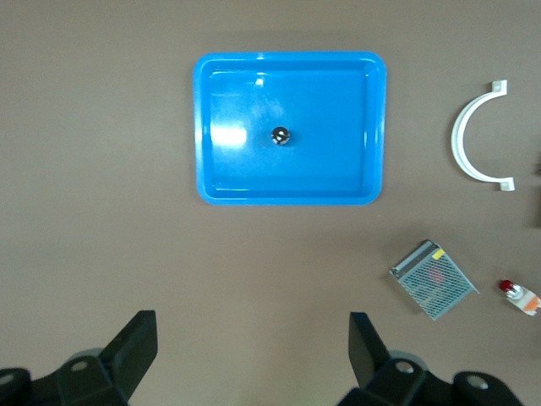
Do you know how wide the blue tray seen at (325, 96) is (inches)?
13.1 inches.
